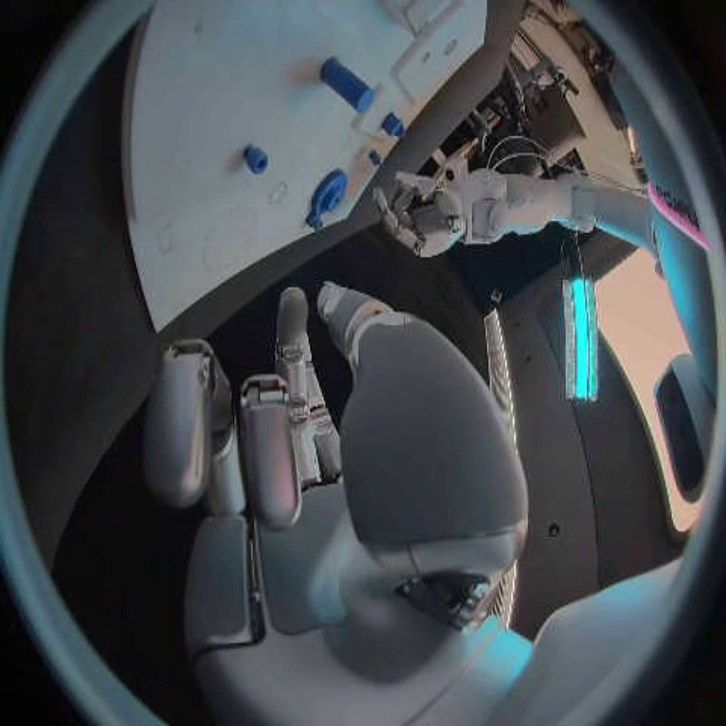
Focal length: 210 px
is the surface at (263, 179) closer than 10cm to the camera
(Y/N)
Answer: N
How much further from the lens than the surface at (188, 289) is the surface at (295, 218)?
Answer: 8.9cm
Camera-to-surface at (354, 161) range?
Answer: 24.1cm
